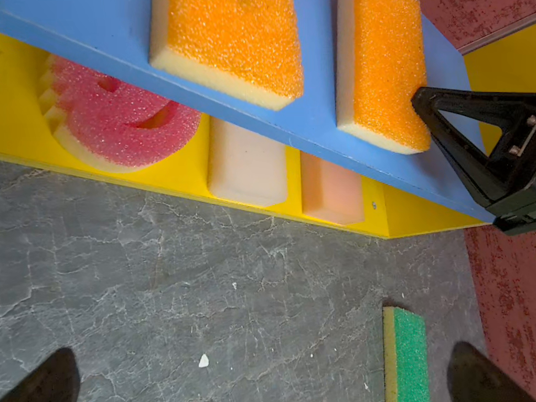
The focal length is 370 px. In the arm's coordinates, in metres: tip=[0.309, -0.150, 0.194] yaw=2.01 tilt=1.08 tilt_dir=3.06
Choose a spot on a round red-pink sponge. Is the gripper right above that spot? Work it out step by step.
Round red-pink sponge: at (122, 123)
Going straight down, the gripper lands at: (41, 346)
Gap right in the picture ≈ 0.008 m
Gap up in the picture ≈ 0.119 m
Picture right, in the arm's axes = (cos(yaw), sin(yaw)) = (cos(2.01), sin(2.01)) = (-0.425, 0.905)
Picture up, in the arm's axes = (-sin(yaw), cos(yaw)) = (-0.905, -0.425)
Move = gap right × picture right + gap up × picture up = 0.008 × (-0.425, 0.905) + 0.119 × (-0.905, -0.425) = (-0.111, -0.043) m
Goal = tip + move = (0.309, -0.150) + (-0.111, -0.043) = (0.198, -0.193) m
Distance to move = √((-0.111)² + (-0.043)²) = 0.119 m
Lined up (within 0.02 m)? 0.119 ≥ 0.02, so no
